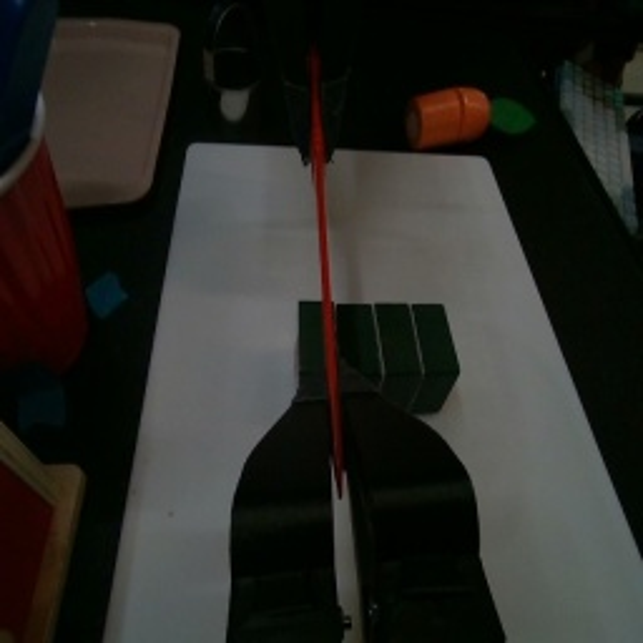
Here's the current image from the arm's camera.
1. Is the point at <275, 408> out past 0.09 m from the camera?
yes
